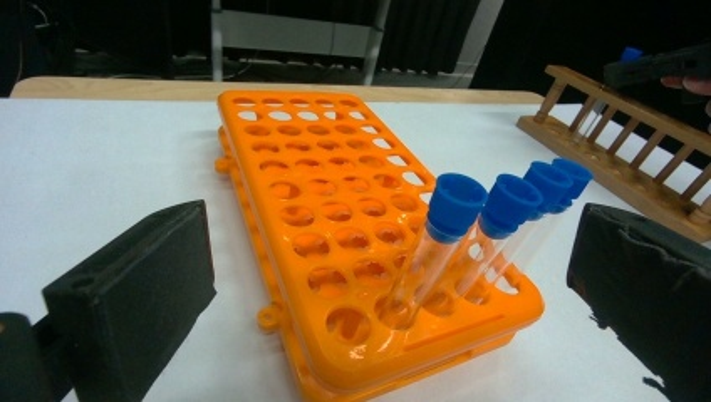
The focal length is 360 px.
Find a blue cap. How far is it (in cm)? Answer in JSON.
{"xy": [458, 200], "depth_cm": 10.7}
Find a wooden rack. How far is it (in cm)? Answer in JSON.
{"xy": [668, 205], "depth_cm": 37.4}
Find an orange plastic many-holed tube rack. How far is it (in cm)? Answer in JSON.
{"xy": [334, 186], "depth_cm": 22.1}
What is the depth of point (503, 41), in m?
1.439
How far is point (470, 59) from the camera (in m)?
2.767
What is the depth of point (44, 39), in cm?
129.2
